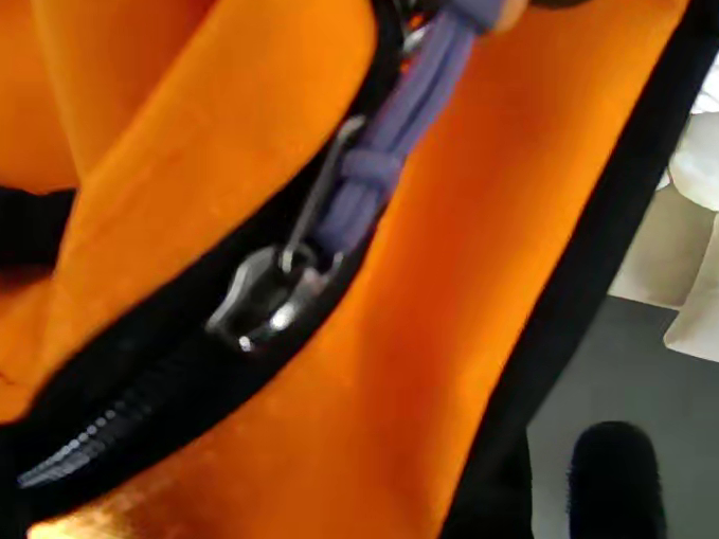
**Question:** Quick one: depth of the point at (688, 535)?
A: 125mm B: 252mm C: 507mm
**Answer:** C

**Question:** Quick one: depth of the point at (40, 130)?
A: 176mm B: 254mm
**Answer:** A

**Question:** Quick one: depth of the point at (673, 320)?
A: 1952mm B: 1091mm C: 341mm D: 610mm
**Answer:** D

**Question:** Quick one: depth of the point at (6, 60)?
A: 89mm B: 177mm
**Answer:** B

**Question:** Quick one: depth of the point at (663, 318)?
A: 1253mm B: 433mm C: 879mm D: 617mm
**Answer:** D

